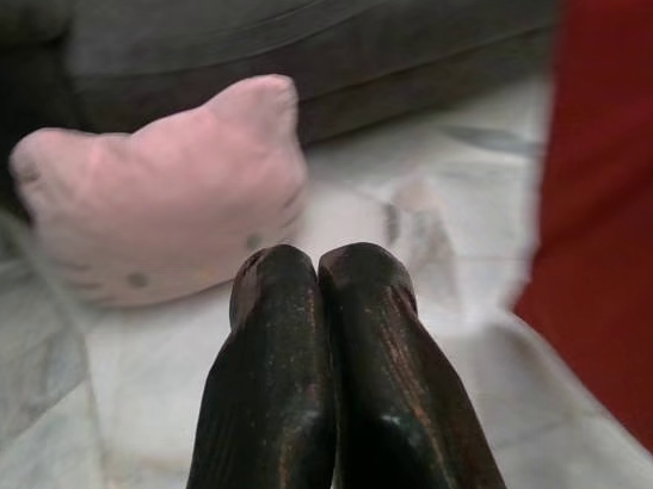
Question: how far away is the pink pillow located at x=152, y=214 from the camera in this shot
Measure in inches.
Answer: 26.3 inches

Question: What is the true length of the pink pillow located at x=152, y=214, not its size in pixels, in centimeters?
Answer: 41.7 centimeters

